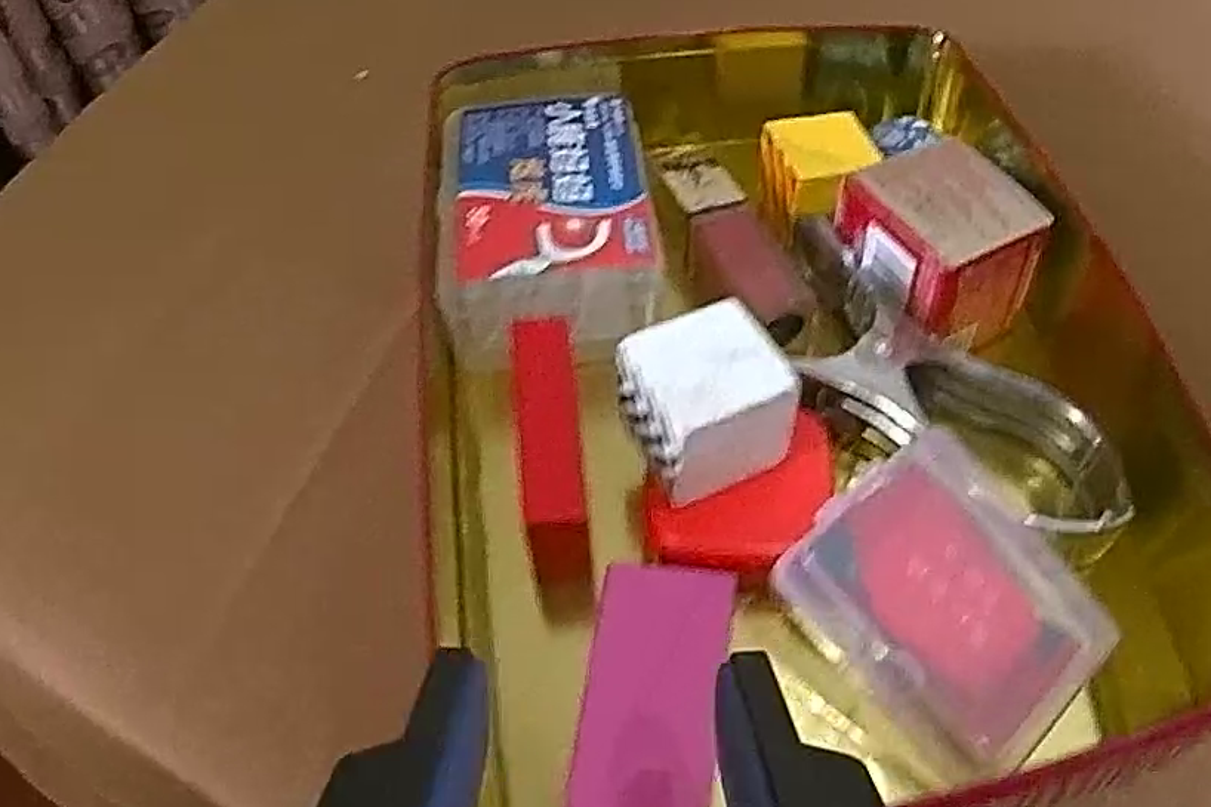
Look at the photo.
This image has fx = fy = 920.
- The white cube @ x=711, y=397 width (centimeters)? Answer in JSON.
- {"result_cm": 4.0}
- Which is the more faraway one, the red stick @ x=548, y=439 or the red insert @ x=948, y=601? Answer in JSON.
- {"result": "red stick"}
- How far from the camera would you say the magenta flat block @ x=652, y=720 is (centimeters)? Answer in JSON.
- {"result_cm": 19.2}
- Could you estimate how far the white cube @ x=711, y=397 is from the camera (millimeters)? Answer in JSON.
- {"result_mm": 204}
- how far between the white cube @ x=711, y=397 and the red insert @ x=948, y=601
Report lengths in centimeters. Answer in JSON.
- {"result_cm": 7.0}
